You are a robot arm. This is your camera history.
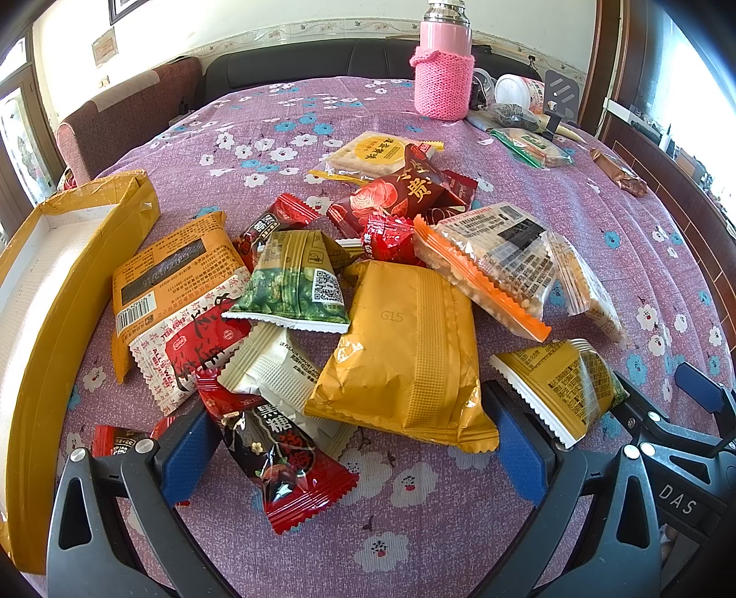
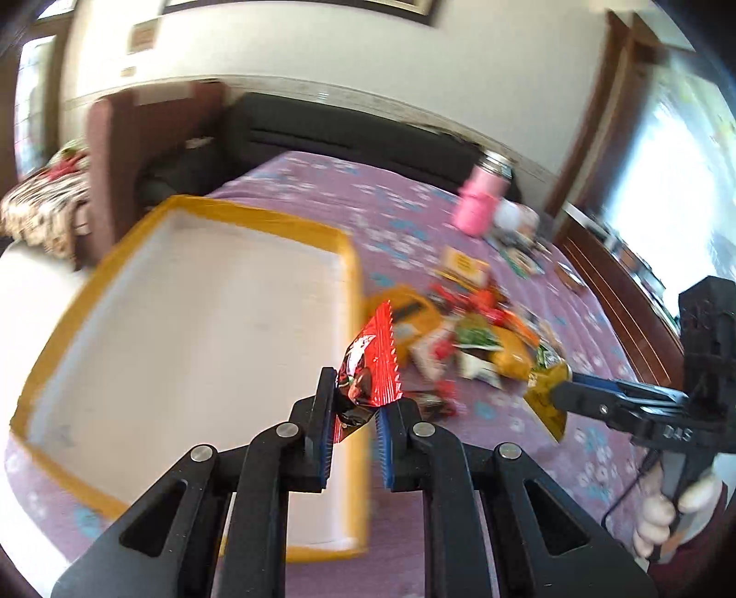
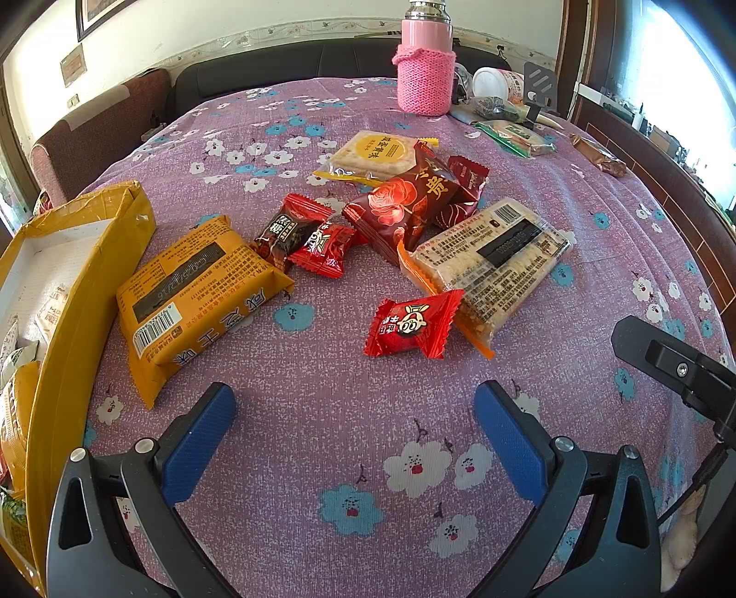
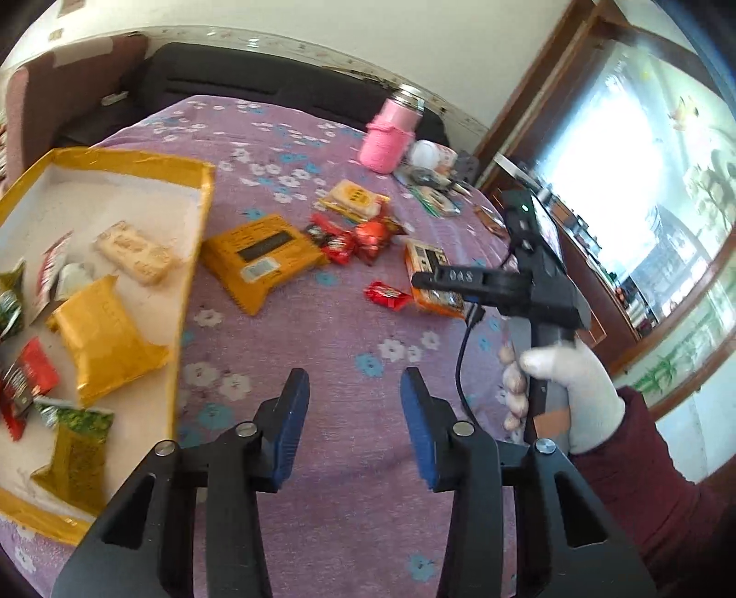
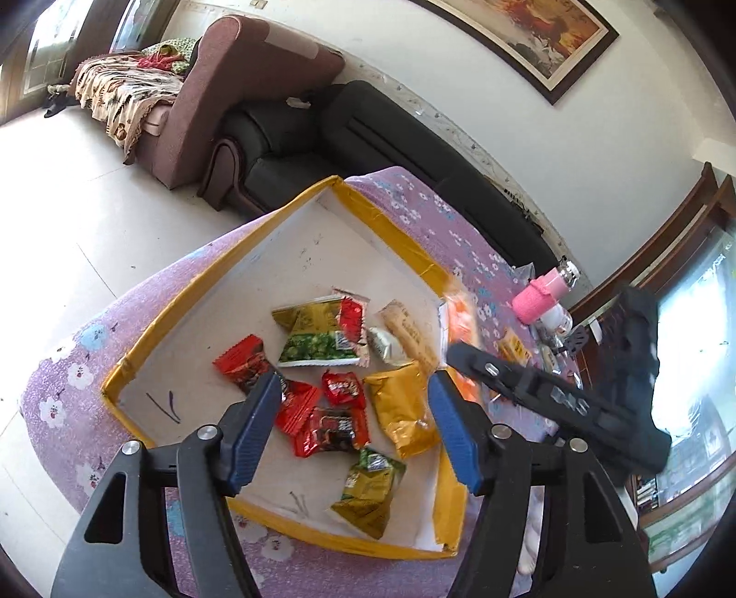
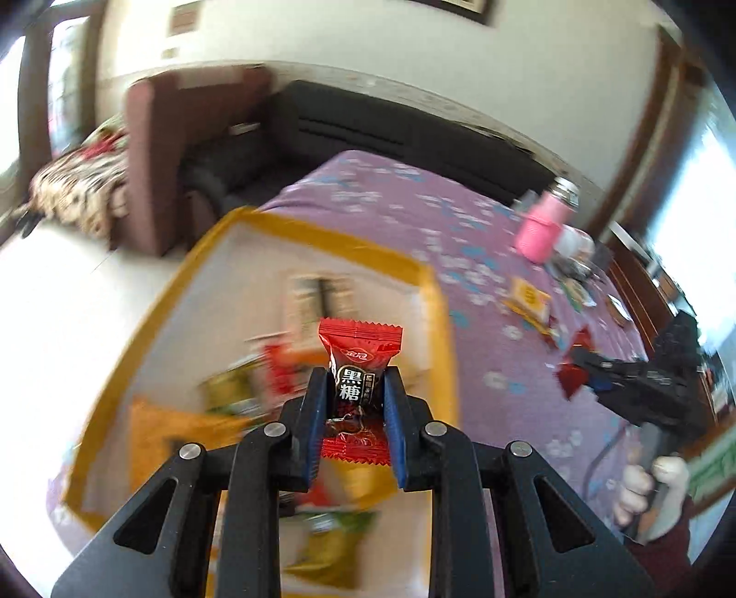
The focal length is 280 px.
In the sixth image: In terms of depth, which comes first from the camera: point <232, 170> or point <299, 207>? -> point <299, 207>
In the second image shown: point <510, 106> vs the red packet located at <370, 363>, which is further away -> point <510, 106>
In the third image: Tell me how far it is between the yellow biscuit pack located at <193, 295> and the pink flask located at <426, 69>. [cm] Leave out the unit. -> 36.6
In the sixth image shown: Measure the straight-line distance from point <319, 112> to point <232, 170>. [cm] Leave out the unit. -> 60.9
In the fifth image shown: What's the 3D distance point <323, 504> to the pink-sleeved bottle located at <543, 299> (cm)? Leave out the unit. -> 61.6
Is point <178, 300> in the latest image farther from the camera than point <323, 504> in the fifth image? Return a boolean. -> true
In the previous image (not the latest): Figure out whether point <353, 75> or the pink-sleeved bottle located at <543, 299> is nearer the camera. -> pink-sleeved bottle located at <543, 299>
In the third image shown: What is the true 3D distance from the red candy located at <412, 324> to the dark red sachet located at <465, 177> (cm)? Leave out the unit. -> 14.1
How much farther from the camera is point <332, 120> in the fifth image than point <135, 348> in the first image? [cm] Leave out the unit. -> 124.3
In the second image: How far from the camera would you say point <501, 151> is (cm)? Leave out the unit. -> 149.3
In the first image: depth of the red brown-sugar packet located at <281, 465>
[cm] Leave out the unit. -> 7.5
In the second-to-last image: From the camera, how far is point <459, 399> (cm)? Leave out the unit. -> 9.2
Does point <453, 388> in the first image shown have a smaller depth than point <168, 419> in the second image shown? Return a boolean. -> true
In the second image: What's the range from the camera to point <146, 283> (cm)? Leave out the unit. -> 22.3
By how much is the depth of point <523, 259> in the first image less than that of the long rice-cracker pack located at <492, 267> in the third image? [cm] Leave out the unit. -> 2.4
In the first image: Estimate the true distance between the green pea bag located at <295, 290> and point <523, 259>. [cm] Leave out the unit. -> 9.5
